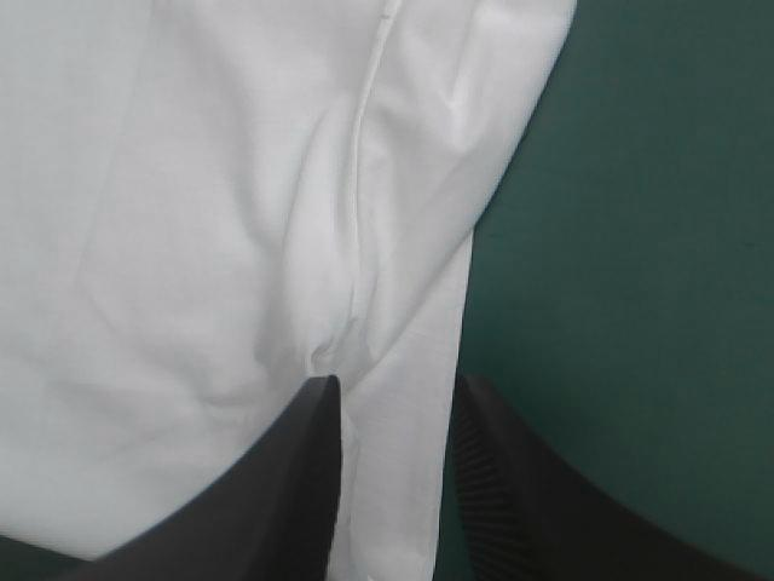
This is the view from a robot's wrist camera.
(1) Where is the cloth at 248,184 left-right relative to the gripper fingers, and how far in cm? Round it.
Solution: left 5 centimetres
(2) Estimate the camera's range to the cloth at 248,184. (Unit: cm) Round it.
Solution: 23 centimetres
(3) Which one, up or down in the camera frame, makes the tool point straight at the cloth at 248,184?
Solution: up
